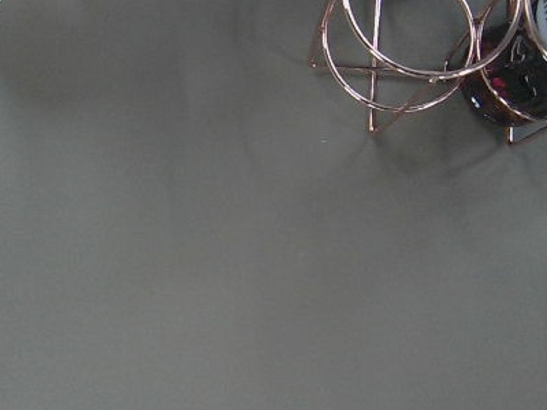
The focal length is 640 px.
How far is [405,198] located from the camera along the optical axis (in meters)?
0.410

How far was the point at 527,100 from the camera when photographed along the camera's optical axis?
35.8 cm

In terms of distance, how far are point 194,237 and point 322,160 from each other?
0.094 metres

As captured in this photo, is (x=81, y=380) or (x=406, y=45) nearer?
(x=81, y=380)

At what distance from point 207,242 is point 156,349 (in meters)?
0.073

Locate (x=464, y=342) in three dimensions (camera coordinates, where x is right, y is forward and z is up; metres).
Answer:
(0.118, 0.399, -0.085)

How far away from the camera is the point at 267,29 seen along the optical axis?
42.1 cm

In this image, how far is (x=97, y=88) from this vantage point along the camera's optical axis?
407 mm

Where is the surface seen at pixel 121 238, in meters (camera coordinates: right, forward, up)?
(-0.095, 0.393, -0.021)

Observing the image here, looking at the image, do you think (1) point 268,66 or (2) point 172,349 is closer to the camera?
(2) point 172,349

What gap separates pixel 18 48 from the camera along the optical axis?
40.7 centimetres

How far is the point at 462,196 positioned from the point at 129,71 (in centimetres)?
22.8

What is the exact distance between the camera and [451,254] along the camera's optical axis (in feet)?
1.335

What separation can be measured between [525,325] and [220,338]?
0.190 metres

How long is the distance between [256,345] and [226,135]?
0.133m

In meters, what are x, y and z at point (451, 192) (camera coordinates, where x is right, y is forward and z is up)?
(0.113, 0.413, 0.008)

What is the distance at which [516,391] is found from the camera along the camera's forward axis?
0.397 m

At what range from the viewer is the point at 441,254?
16.00 inches

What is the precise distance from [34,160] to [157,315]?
0.125 m

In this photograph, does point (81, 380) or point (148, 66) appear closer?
point (81, 380)

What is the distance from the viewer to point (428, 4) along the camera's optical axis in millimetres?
432
